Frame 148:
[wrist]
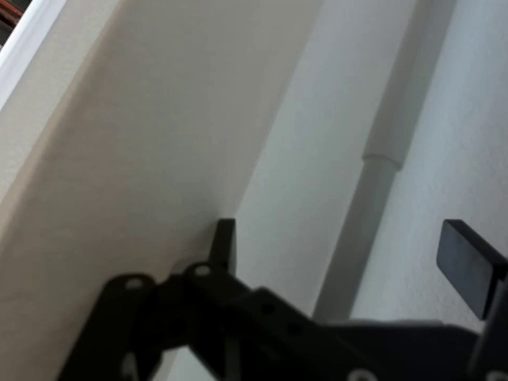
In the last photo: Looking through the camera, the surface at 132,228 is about 0.124 m away.
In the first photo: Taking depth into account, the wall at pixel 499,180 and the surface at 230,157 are 0.149 m apart.
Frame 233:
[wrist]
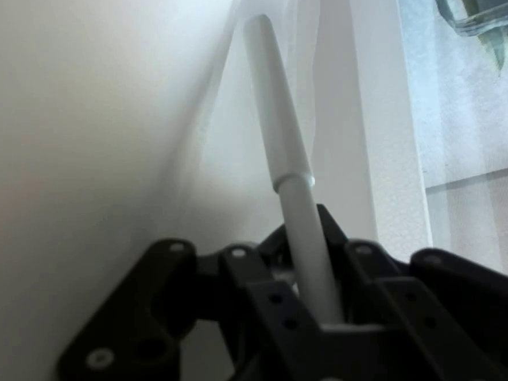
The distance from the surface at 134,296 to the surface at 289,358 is 0.043 m.
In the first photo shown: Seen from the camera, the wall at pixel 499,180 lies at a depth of 0.202 m.
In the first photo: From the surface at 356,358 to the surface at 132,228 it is 0.079 m.
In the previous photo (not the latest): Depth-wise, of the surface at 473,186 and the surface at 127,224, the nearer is the surface at 127,224.
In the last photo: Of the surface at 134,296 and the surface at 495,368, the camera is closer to the surface at 495,368.
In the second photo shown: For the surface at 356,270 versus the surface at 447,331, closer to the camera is the surface at 447,331.
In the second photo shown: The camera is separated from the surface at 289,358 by 0.078 m.
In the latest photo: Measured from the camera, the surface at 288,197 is 0.147 m away.
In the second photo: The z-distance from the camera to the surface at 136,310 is 0.097 m.
